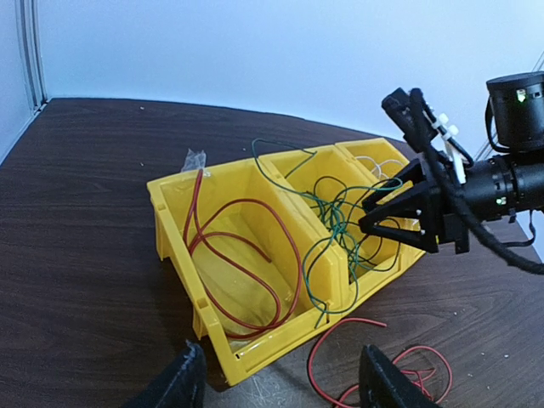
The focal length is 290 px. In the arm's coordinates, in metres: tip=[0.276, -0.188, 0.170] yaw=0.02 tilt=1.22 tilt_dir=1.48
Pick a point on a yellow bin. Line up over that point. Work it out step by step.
Yellow bin: at (229, 182)
Where the gripper would land: (225, 402)
Error right in the image ≈ -0.028 m
Error up in the image ≈ 0.194 m
Image right, in the arm's axes = (cos(yaw), sin(yaw)) = (cos(0.02), sin(0.02)) = (1.000, 0.020)
Image up, in the arm's axes = (-sin(yaw), cos(yaw)) = (-0.020, 1.000)
Move = error right × image right + error up × image up = -0.028 × (1.000, 0.020) + 0.194 × (-0.020, 1.000) = (-0.032, 0.193) m
Target = tip + move = (0.276, -0.188) + (-0.032, 0.193) = (0.244, 0.005) m
Distance to move = √((-0.032)² + 0.193²) = 0.196 m
Lined up to begin with (within 0.02 m)? 0.196 ≥ 0.02, so no
